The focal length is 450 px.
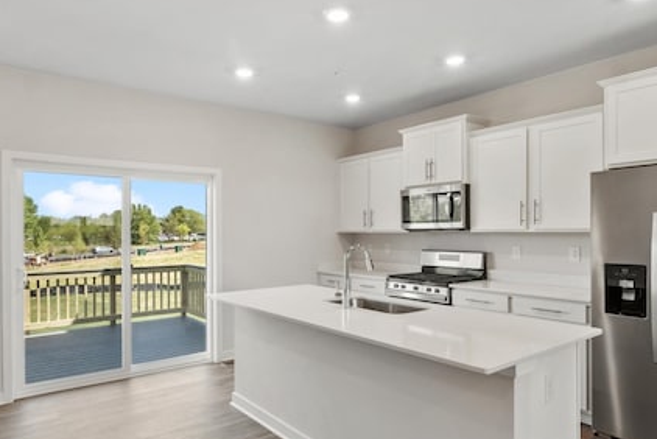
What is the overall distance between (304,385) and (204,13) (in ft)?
7.92

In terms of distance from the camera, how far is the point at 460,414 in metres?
1.92

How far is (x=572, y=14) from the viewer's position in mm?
2938

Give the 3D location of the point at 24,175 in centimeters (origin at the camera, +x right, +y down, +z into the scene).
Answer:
(-261, -37, 373)

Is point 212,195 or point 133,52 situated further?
point 212,195

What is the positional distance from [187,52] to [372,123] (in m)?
2.89

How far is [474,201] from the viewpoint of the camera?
168 inches

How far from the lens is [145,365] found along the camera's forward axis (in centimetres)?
429

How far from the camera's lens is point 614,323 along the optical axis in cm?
288

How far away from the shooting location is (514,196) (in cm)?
395

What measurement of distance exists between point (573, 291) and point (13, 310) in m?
4.53

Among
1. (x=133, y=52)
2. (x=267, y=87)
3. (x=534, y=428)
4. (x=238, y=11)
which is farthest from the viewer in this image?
(x=267, y=87)

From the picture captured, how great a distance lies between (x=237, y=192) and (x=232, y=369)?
1888 millimetres

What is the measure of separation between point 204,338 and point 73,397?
1.44m

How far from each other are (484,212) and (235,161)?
262 centimetres

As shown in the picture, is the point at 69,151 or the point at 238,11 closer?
the point at 238,11

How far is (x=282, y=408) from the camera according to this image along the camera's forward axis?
2.98 m

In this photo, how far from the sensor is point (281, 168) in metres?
5.26

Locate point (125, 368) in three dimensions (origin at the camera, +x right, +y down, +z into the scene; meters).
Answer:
(-1.97, 1.44, 4.15)

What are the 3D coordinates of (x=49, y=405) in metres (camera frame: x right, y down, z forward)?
(-2.27, 1.51, 3.44)

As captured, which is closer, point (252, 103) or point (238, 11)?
point (238, 11)

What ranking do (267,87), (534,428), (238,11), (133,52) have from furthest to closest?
(267,87) > (133,52) > (238,11) > (534,428)

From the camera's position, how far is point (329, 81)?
413 cm
